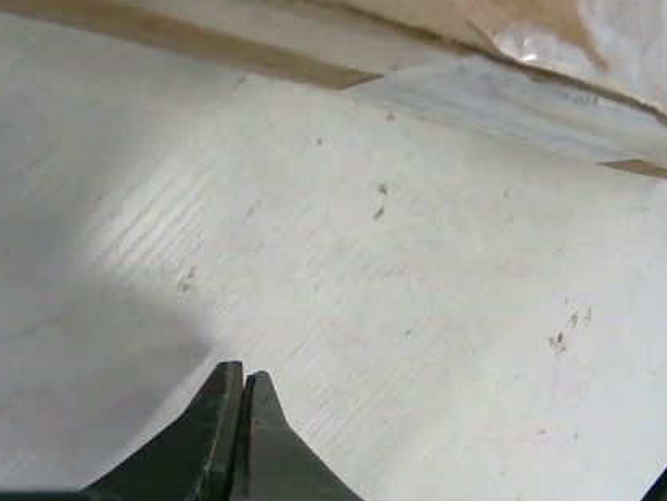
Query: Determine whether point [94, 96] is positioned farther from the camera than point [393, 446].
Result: no
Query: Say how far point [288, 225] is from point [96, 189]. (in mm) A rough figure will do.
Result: 50 mm
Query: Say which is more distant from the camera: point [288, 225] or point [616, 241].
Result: point [616, 241]
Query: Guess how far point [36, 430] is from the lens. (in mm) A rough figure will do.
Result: 141 mm
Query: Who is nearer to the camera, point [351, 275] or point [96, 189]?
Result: point [96, 189]
